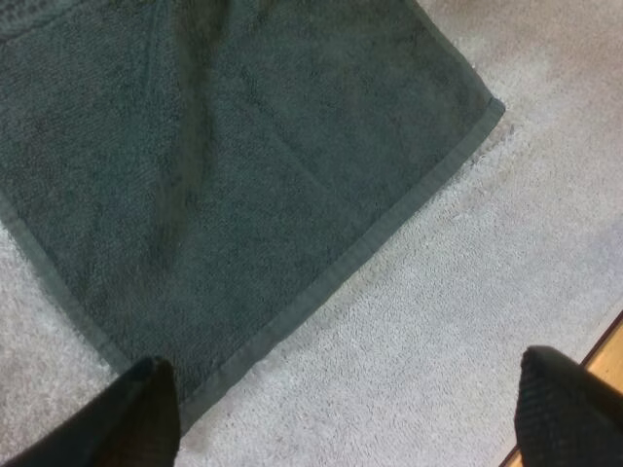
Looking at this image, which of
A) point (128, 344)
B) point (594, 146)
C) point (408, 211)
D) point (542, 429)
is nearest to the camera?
point (542, 429)

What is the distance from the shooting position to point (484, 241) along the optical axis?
372 mm

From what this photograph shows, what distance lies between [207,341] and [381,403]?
100mm

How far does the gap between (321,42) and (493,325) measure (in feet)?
0.65

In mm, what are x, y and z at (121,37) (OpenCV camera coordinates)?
(-103, -105, 302)

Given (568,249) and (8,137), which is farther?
(568,249)

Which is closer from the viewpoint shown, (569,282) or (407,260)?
(407,260)

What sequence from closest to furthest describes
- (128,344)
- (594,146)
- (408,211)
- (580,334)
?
(128,344), (408,211), (580,334), (594,146)

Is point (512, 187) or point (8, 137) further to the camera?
point (512, 187)

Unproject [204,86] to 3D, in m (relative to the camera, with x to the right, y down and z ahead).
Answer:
(-0.063, -0.084, 0.315)

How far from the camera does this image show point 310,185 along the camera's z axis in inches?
12.89

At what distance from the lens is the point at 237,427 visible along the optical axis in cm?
28.4

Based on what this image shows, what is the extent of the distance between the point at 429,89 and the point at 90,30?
19.8 centimetres

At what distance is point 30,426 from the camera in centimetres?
25.0

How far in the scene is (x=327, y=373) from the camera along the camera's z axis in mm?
309

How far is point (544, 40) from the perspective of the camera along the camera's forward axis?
425 millimetres

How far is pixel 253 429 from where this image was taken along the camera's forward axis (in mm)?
287

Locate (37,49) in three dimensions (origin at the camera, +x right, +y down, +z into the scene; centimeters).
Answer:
(-13.7, -9.3, 28.5)

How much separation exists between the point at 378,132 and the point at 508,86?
0.11 metres

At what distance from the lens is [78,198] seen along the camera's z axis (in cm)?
27.8

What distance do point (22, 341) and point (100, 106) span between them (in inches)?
4.56

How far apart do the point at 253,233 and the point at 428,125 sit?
137 millimetres

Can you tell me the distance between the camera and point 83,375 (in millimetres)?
262
